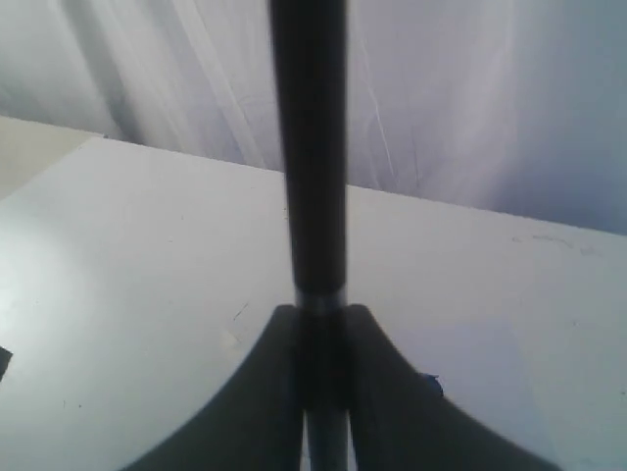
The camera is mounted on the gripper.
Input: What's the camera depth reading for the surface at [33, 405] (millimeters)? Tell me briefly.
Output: Depth: 580 mm.
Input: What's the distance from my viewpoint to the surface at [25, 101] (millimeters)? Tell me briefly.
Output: The surface at [25, 101] sits about 1589 mm away.
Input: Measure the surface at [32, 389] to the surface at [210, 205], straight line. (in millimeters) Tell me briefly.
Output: Straight line: 348 mm.
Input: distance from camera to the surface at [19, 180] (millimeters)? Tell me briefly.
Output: Roughly 1098 mm from the viewpoint.
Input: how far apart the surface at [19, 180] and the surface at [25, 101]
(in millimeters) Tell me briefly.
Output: They're about 633 mm apart.
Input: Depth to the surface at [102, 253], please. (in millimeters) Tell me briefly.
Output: Depth: 779 mm.
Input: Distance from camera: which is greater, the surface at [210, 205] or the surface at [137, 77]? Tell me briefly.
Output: The farther one is the surface at [137, 77].
